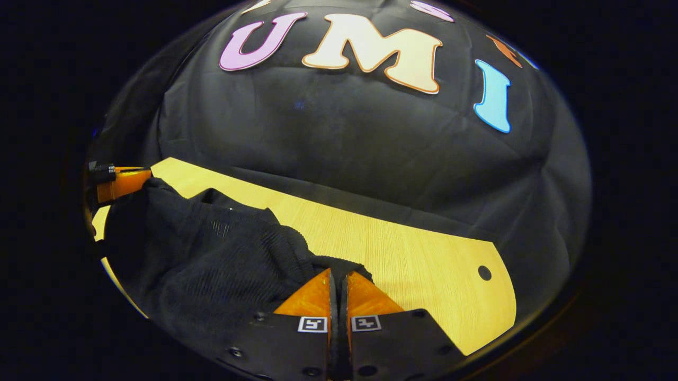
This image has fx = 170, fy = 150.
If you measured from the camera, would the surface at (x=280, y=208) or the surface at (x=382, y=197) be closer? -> The surface at (x=280, y=208)
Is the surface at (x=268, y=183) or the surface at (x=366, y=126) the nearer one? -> The surface at (x=366, y=126)
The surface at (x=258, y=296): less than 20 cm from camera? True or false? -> True
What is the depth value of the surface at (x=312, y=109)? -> 36.4 cm
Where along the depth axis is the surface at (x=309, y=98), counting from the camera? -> 34.8 cm
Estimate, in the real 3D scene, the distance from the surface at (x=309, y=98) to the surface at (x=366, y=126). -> 16.2 cm
